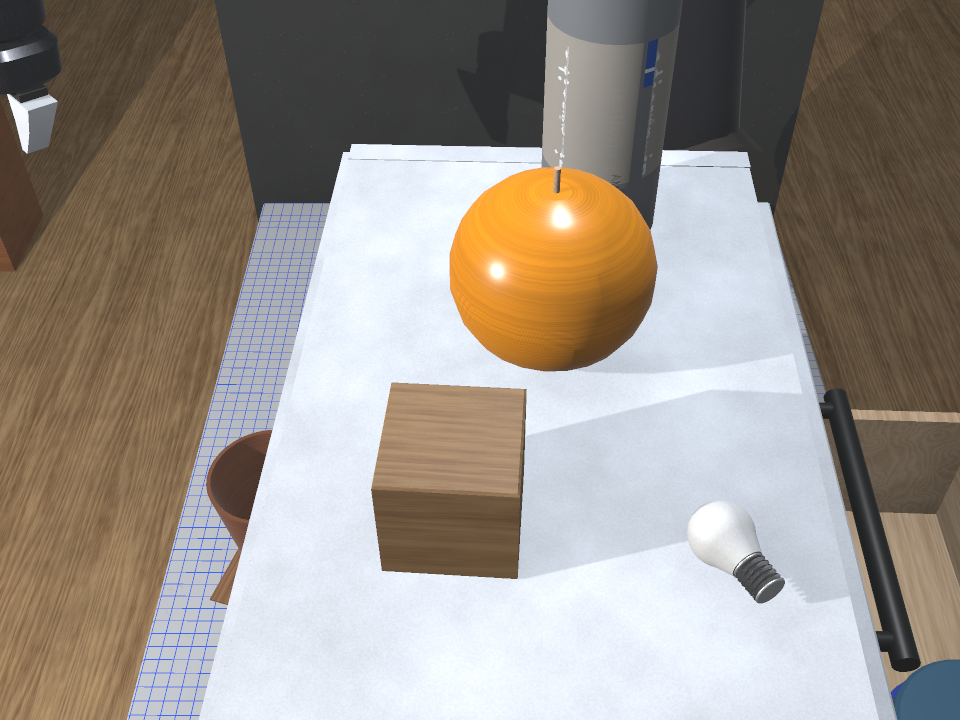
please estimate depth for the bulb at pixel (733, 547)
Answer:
33.9 cm
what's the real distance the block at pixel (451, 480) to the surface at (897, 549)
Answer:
44.7 cm
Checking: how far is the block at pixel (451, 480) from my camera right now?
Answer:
32.4 cm
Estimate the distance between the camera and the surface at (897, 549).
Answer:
66.5 cm
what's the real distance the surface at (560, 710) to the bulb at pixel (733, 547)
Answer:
7.7 cm
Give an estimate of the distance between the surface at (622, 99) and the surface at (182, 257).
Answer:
184.5 cm
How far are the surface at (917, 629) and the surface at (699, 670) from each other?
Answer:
36.0 cm
